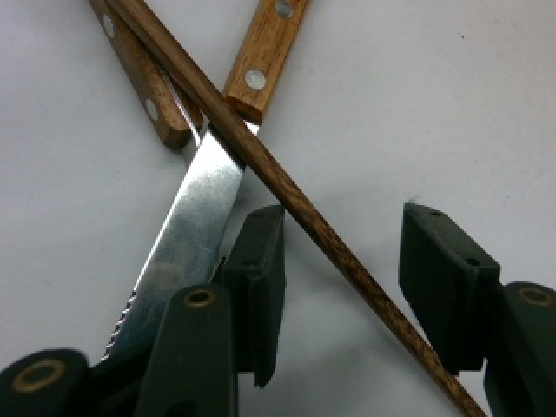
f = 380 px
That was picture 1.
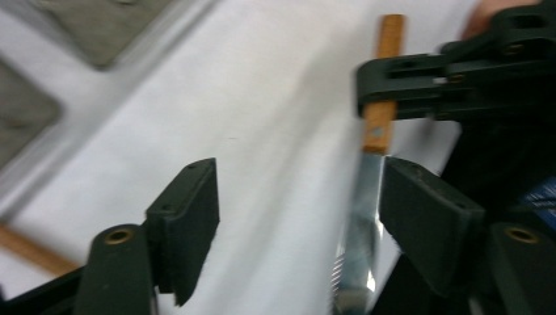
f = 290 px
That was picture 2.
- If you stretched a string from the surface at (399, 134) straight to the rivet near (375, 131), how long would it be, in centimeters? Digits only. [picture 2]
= 7.6
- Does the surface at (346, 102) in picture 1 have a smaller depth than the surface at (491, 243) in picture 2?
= No.
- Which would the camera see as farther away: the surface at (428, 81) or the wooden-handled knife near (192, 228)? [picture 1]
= surface at (428, 81)
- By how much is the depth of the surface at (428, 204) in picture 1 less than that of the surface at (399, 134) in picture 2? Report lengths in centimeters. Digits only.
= 9.5
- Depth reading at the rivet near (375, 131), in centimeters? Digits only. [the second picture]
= 15.5
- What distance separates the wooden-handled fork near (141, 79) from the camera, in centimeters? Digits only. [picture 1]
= 10.6
